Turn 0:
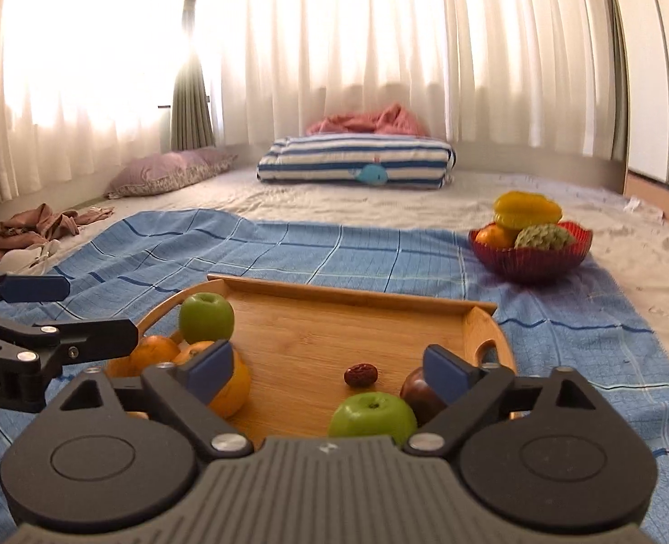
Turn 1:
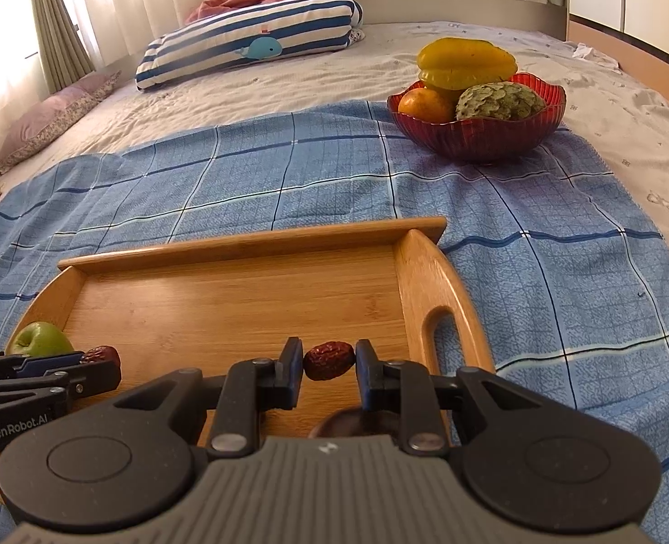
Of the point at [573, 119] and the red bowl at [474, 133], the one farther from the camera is the point at [573, 119].
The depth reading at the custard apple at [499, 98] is 10.6 in.
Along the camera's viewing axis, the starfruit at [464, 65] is 12.0 in out.
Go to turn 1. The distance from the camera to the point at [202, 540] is 1.3 in.
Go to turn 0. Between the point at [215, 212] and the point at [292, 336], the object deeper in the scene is the point at [215, 212].
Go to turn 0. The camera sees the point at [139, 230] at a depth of 26.8 in.
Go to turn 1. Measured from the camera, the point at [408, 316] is 8.2 in away.
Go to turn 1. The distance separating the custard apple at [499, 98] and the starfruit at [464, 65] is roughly 2.9 in.
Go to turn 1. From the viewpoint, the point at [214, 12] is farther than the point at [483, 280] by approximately 24.2 in.
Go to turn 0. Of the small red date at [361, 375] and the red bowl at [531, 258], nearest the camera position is the small red date.
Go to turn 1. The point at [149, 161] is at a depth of 17.0 in.
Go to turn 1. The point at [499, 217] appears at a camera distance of 10.5 in.
